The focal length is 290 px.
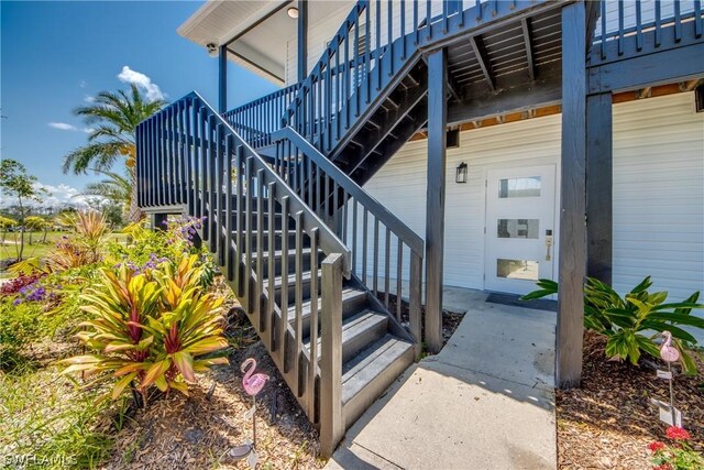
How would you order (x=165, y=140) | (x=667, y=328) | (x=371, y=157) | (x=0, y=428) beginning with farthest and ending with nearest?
(x=371, y=157), (x=165, y=140), (x=667, y=328), (x=0, y=428)

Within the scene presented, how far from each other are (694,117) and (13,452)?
6530mm

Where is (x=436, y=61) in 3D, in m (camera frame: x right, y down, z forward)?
(0.77, -1.59, 2.61)

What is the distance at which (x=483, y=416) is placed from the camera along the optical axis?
1.77 meters

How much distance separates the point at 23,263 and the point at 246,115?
4079mm

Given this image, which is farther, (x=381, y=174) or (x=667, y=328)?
(x=381, y=174)

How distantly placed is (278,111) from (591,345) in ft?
18.0

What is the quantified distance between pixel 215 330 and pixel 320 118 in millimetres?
2862

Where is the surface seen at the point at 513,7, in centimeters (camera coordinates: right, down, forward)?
(125, -177, 222)

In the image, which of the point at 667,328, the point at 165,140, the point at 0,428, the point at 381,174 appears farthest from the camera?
the point at 381,174

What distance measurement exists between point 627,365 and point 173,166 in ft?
14.9

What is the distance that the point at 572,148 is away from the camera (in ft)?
6.62

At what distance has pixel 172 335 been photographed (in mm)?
1656

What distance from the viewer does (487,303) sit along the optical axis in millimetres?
4004

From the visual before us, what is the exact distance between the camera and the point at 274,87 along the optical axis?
29.9 ft

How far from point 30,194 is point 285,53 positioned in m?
7.18

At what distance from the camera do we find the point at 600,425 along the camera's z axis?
1.67 meters

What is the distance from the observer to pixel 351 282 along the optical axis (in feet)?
9.53

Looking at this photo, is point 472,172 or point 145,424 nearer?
point 145,424

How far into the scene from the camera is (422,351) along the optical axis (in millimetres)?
2570

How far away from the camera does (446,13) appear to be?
8.30ft

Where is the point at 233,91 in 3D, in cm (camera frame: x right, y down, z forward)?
(-294, -355, 709)

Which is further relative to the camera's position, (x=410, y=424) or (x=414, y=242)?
(x=414, y=242)
